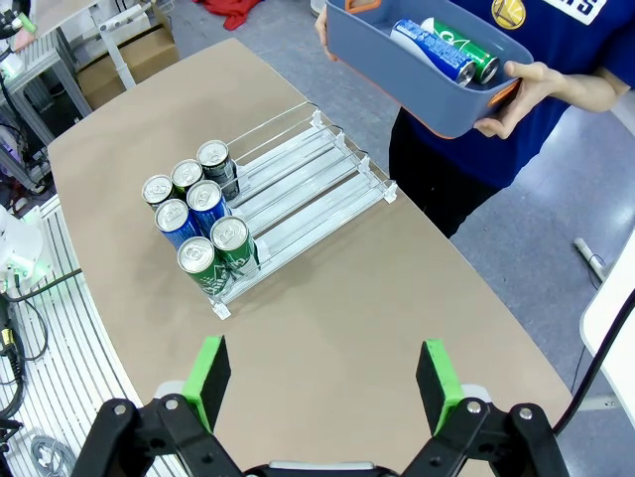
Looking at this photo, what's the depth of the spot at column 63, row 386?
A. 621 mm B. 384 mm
A.
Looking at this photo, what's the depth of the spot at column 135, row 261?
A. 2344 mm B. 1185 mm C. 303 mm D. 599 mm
D.
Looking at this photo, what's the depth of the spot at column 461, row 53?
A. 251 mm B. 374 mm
B.
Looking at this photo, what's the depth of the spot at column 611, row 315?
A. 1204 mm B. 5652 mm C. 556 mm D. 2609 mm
C.
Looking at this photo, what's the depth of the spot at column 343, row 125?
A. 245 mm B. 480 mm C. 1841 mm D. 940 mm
C.
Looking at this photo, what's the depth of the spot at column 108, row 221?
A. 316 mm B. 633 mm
B.
